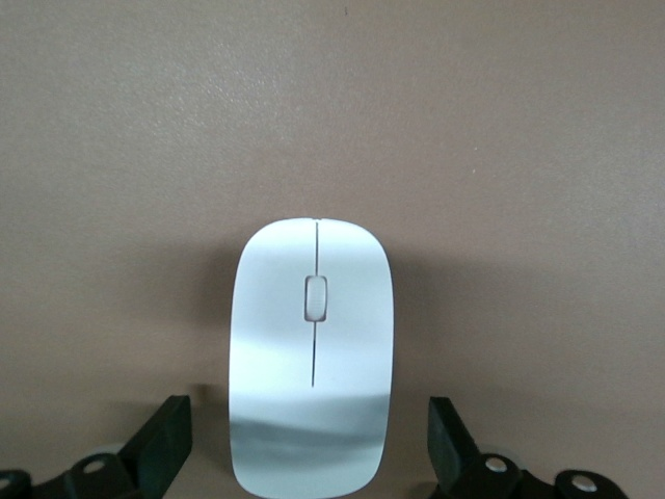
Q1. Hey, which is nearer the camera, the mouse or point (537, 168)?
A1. The mouse is nearer.

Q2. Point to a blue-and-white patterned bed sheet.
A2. No blue-and-white patterned bed sheet in view, so I can't say.

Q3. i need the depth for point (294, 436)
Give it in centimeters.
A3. The depth is 14.3 centimeters.

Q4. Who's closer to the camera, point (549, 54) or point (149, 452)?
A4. Point (149, 452) is closer to the camera.

